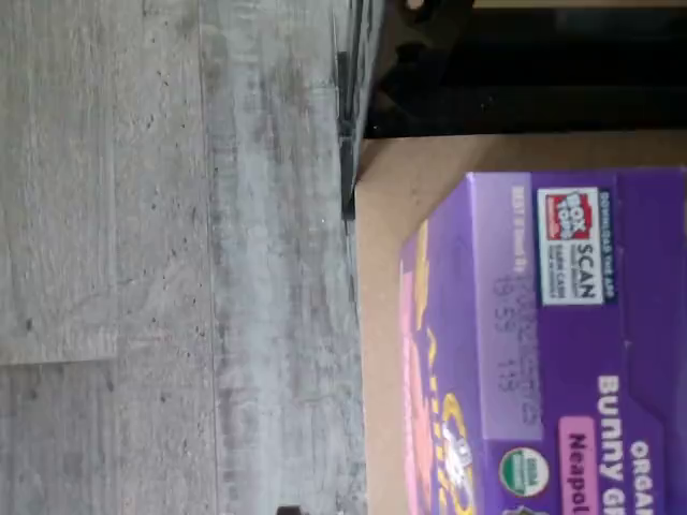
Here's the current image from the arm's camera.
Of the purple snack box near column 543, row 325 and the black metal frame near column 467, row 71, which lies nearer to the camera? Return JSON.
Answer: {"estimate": "purple snack box"}
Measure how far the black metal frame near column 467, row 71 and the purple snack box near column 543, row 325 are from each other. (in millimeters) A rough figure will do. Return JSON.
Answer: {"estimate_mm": 181}
